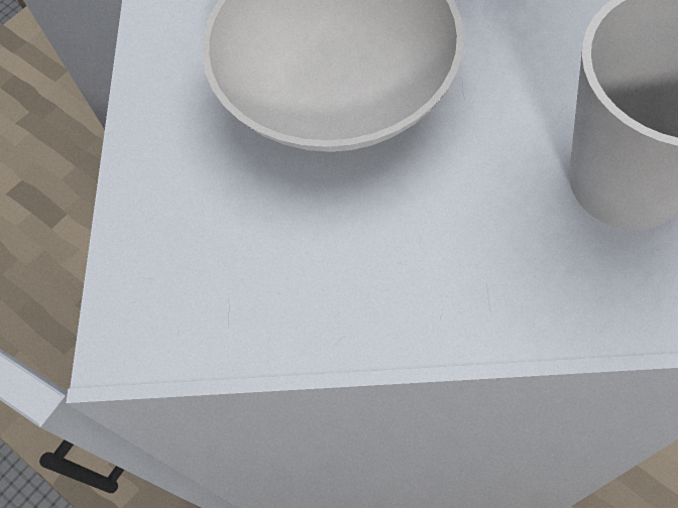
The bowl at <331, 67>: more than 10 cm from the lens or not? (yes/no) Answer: Yes.
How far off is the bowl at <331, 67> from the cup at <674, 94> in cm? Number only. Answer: 14.8
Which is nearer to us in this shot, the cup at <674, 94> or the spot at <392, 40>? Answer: cup at <674, 94>
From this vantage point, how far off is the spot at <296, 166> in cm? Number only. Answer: 32.2
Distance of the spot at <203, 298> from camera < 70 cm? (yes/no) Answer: Yes.
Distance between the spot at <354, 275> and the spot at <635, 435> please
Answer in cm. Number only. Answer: 19.2
